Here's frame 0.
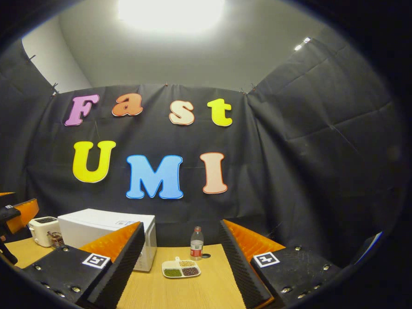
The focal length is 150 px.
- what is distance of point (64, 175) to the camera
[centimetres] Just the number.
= 63.5
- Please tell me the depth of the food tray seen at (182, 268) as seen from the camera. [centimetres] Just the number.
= 45.2
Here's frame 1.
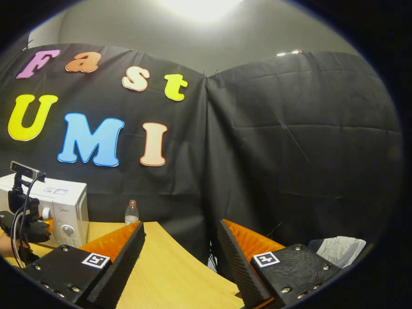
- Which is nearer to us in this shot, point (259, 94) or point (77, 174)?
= point (77, 174)
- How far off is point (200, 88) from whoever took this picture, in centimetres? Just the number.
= 111.6
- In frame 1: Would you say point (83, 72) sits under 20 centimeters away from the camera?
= No.
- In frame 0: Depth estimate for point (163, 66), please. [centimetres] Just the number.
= 185.8
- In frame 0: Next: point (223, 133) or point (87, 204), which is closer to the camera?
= point (87, 204)
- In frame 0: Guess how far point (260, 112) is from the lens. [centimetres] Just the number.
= 100.9
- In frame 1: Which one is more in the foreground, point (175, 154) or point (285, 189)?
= point (285, 189)
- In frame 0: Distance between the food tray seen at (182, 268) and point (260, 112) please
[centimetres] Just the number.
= 117.0
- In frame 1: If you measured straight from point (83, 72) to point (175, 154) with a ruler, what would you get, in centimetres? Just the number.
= 88.5
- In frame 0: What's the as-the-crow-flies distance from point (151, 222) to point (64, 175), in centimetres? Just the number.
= 71.5
